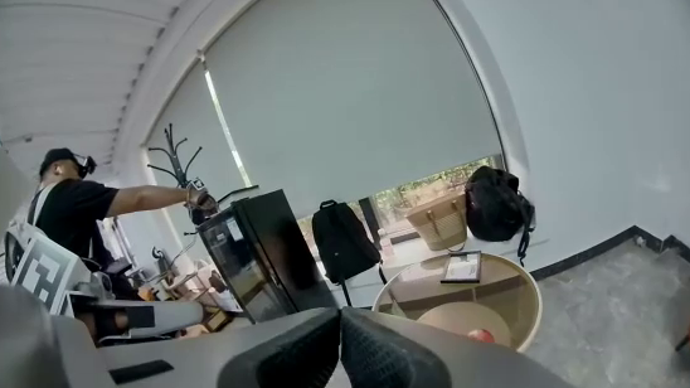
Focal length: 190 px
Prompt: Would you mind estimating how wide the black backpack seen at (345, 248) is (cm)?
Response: 34.3

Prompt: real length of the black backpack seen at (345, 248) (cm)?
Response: 48.6

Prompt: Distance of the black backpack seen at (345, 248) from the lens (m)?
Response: 1.234

